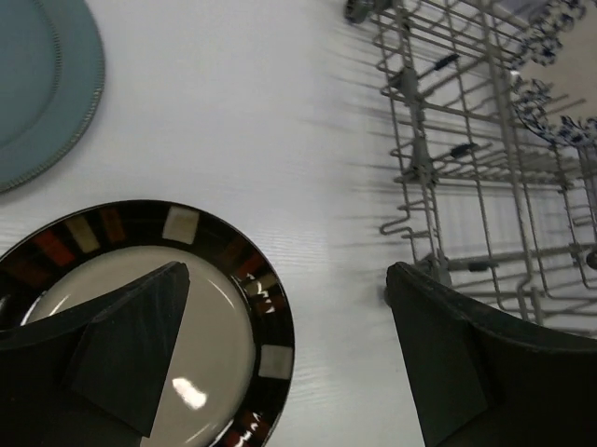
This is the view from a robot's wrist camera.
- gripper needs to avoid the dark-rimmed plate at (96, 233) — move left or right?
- Right.
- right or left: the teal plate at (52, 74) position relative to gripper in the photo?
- Left.
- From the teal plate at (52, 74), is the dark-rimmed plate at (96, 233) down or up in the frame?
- Down.
